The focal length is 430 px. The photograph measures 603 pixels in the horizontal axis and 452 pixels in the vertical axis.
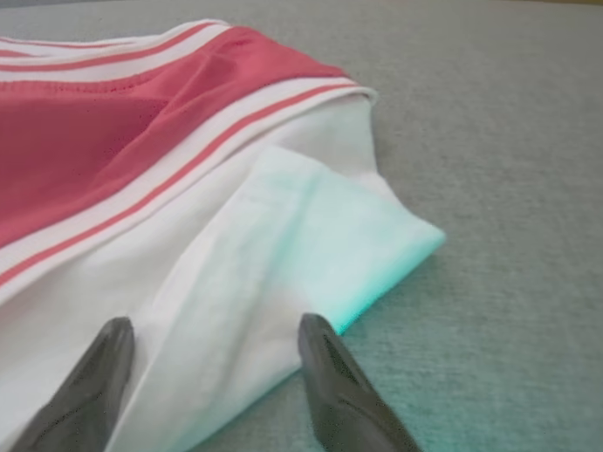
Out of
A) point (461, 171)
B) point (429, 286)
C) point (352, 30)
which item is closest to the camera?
point (429, 286)

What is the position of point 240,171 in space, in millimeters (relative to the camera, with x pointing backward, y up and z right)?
(-124, 15, -17)

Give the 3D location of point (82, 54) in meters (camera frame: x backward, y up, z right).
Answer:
(-0.169, 0.069, -0.087)

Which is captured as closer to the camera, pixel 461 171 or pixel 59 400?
pixel 59 400

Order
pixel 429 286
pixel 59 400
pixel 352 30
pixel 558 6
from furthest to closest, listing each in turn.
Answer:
pixel 558 6, pixel 352 30, pixel 429 286, pixel 59 400

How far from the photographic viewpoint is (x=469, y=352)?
0.361ft

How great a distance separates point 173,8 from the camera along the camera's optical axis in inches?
9.94

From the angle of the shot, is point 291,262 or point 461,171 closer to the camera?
point 291,262

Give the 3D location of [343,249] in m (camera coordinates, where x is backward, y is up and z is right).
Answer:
(-0.116, -0.006, 0.010)

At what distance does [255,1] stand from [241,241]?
202mm

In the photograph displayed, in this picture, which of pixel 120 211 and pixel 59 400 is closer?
pixel 59 400

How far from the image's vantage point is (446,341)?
111mm

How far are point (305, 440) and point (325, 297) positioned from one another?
0.035 metres

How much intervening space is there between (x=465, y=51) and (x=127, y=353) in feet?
0.677

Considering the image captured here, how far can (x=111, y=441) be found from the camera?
0.076 meters

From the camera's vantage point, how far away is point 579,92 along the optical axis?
0.207m

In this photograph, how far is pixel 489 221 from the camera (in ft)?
0.466

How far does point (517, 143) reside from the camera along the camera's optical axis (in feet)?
0.568

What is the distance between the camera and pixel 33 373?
0.277 ft

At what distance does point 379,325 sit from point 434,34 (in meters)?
0.180

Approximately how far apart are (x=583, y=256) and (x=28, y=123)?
0.527 feet

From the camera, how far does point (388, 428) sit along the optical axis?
0.243ft

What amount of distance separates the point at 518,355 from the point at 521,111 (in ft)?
0.364
